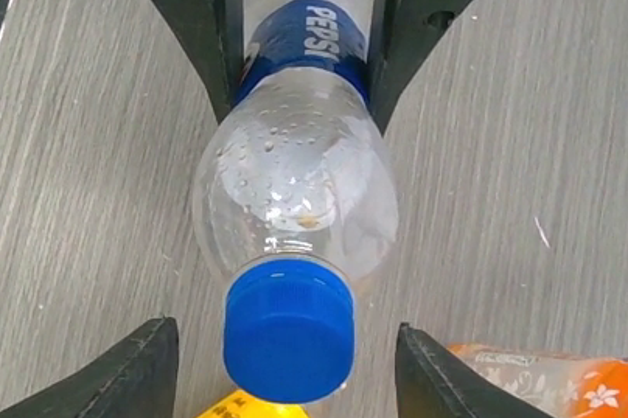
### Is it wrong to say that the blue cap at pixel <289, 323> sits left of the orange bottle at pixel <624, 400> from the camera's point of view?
no

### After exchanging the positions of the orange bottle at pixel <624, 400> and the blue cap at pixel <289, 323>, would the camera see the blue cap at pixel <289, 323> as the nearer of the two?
no

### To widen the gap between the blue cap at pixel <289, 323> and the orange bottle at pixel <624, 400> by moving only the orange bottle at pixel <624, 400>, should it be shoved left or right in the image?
right

